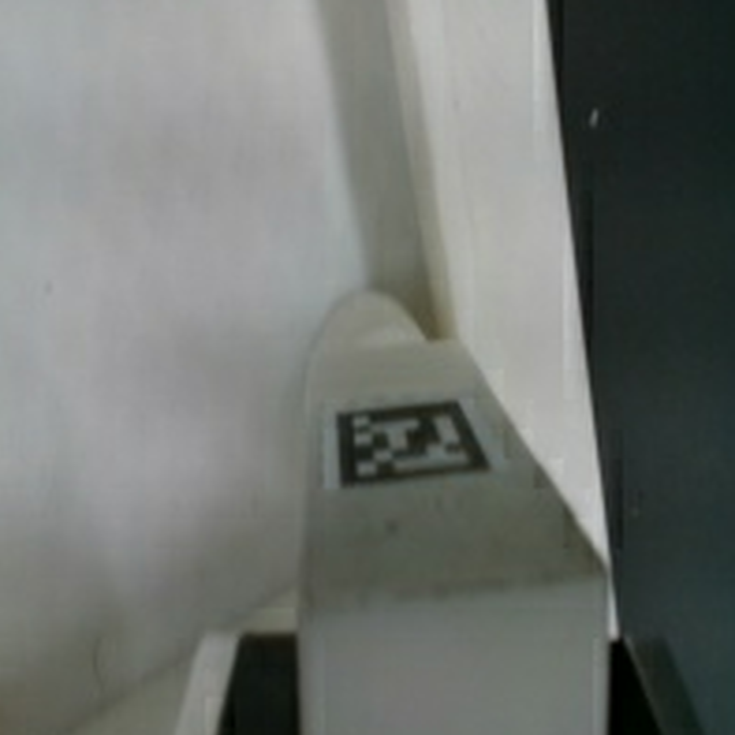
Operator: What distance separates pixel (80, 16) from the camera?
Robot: 13 cm.
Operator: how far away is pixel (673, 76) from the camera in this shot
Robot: 15 cm.
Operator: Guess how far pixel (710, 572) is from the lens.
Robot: 17 cm.
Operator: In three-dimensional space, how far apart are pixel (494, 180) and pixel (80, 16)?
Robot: 9 cm.
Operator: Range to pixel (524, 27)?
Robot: 11 cm.
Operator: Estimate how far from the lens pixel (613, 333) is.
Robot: 16 cm.
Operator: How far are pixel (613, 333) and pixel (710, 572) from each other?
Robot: 5 cm.
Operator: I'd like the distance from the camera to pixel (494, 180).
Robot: 12 cm.
